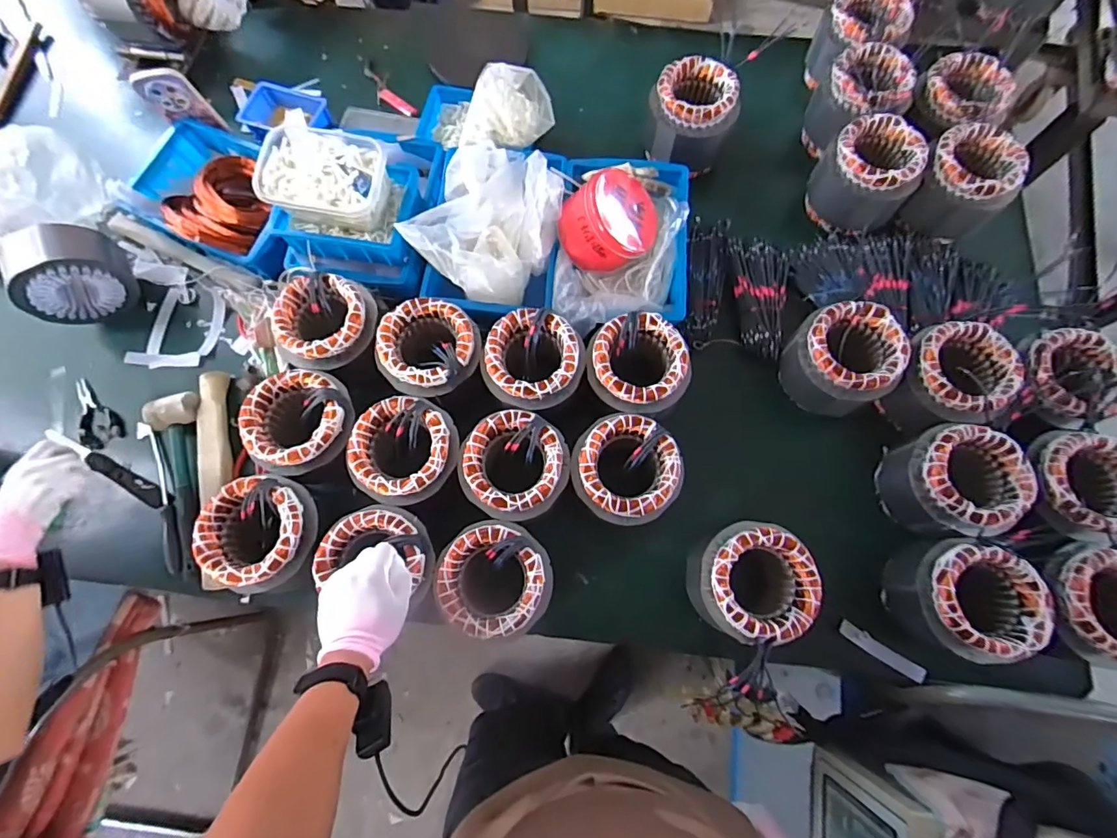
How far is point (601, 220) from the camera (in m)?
0.73
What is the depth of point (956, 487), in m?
0.62
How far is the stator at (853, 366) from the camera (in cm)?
73.5
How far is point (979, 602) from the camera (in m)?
0.60
